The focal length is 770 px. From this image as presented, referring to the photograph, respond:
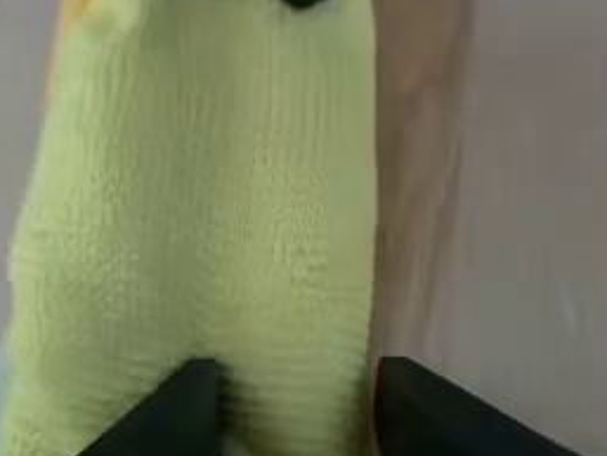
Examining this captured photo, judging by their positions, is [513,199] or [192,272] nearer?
[192,272]

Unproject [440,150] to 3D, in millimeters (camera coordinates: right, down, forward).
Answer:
(21, -12, 126)

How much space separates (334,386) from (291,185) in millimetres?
27

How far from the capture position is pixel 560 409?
111 mm

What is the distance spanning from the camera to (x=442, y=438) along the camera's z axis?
0.082m

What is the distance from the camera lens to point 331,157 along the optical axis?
106mm

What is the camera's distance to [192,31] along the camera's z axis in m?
0.108

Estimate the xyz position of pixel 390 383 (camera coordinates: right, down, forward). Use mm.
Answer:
(11, 20, 99)

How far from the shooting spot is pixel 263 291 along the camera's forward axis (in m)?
0.101

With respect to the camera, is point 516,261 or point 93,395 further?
point 516,261

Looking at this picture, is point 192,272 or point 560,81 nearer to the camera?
point 192,272

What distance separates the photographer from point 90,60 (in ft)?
0.351

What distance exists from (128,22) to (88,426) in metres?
0.056

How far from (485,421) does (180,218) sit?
0.151ft

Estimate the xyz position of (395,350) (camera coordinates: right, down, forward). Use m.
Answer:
(0.014, 0.019, 0.117)

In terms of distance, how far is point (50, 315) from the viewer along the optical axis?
0.323 feet

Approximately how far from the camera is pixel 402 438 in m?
0.092

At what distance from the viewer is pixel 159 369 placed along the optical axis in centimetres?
9.8

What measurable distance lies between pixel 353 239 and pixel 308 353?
0.017 meters
